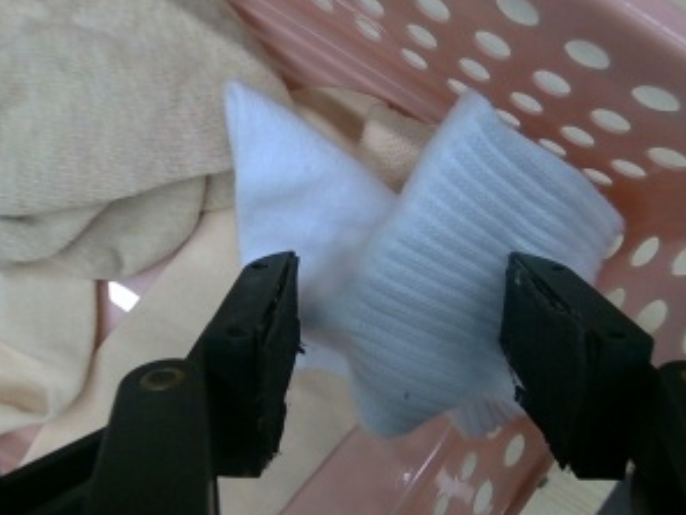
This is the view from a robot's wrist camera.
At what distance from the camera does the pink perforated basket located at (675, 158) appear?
I'd estimate 10.3 cm.

